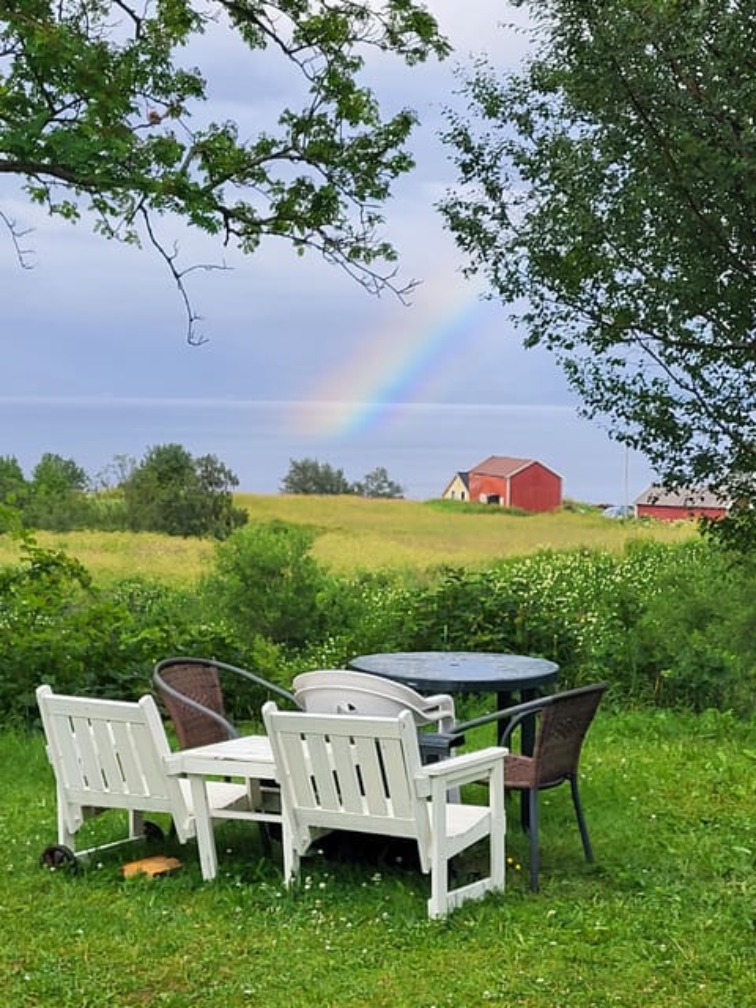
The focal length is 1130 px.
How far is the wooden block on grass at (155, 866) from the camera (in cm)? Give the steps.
Endpoints: (122, 874), (180, 862)
Real size: about 21.8 cm
Size in the image = sqrt((180 - 122)^2 + (874 - 862)^2) = 59 px
Distance from the camera = focal length * real size / size in the image = 1130 * 21.8 / 59 = 417.5 cm
